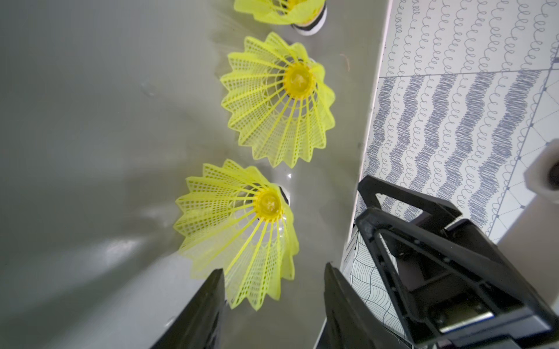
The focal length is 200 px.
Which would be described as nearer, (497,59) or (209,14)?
(209,14)

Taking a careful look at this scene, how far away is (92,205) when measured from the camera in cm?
7.3

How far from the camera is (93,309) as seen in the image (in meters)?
0.080

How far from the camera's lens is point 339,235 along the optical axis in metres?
0.168

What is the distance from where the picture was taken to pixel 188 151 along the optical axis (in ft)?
0.327

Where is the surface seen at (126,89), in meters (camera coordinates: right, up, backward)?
(-0.056, 0.028, -0.074)

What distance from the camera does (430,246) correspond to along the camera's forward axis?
4.56 inches

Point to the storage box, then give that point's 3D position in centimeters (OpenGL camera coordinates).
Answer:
(91, 150), at (-6.6, 0.6, -7.0)

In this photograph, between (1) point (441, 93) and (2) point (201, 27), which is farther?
(1) point (441, 93)

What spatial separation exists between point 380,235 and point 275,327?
0.108 metres

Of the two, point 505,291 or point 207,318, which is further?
point 505,291

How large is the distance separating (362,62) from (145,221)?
162 millimetres

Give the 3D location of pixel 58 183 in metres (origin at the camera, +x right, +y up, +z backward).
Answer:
(-0.072, -0.004, -0.065)

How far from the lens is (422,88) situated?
17.59 inches

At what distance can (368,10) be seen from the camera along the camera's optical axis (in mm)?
133

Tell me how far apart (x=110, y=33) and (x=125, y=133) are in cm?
3.2

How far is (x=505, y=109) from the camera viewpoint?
376mm

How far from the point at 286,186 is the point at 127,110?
0.129 meters
